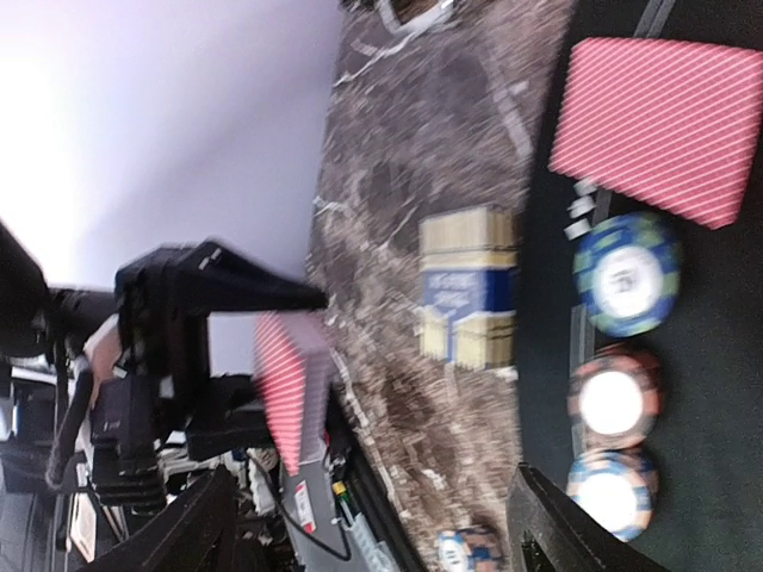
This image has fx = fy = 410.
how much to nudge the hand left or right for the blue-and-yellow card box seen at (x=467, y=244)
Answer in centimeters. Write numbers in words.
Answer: five centimetres to the right
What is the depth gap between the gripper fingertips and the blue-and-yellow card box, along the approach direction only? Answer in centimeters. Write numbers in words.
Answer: fifteen centimetres
